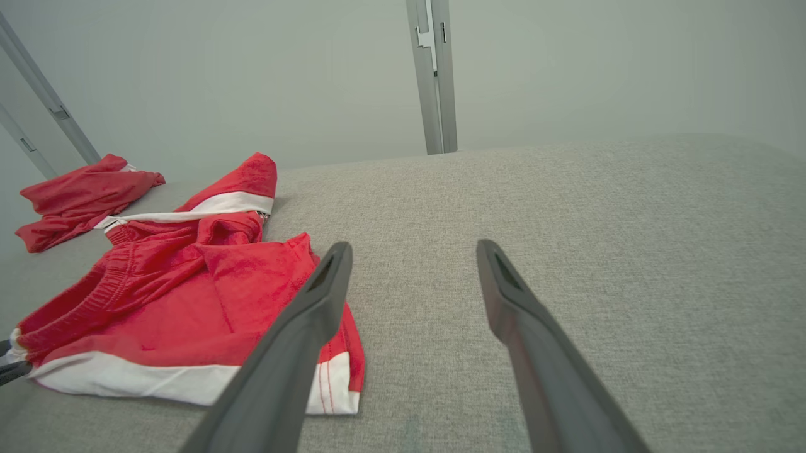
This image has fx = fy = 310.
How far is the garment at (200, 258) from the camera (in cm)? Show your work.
True size ≈ 24.0 cm
Opposite edges: (91, 393), (275, 167)
Size in the image = sqrt((275 - 91)^2 + (393 - 167)^2) = 291 px
Distance = focal length * true size / size in the image = 310 * 24.0 / 291 = 25.6 cm
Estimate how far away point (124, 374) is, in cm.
18.1
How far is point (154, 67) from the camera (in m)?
0.71
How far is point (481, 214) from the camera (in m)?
0.28
